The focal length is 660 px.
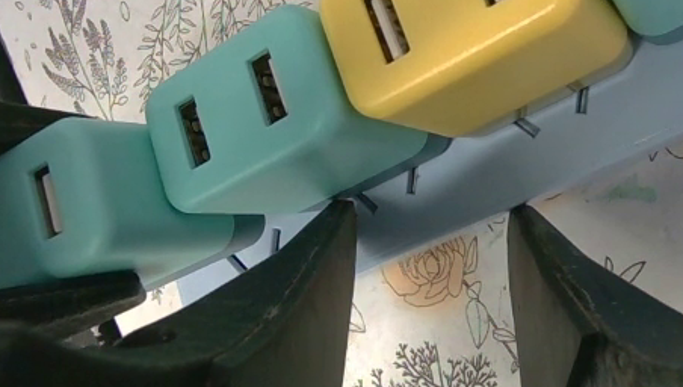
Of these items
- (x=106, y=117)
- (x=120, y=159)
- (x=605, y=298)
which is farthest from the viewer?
(x=106, y=117)

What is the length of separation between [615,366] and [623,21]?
0.204ft

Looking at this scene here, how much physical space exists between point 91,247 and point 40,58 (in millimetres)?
183

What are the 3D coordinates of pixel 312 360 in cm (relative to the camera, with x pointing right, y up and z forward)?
(-0.4, -2.3, 9.5)

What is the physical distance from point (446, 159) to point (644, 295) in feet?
0.20

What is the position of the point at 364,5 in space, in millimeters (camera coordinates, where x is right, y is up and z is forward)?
(4, 29, 101)

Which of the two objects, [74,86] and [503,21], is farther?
[74,86]

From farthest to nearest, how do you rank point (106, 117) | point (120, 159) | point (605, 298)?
point (106, 117) > point (120, 159) > point (605, 298)

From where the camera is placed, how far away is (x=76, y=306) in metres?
0.12

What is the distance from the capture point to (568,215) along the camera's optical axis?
15.3cm

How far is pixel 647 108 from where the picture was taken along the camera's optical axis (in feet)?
0.39

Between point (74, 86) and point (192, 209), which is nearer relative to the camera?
point (192, 209)

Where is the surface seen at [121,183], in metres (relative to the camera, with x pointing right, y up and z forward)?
(-0.037, 0.002, 0.118)

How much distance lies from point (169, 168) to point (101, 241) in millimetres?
17

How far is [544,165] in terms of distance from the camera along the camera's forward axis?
0.425ft

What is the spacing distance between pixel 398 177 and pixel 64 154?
0.07m

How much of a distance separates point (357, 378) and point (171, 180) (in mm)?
92

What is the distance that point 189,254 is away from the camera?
132 millimetres

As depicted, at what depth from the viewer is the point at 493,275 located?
16.5 centimetres

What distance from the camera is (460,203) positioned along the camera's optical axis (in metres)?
0.14

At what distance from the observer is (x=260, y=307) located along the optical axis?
90 millimetres

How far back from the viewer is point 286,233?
168 mm

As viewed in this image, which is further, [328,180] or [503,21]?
[328,180]
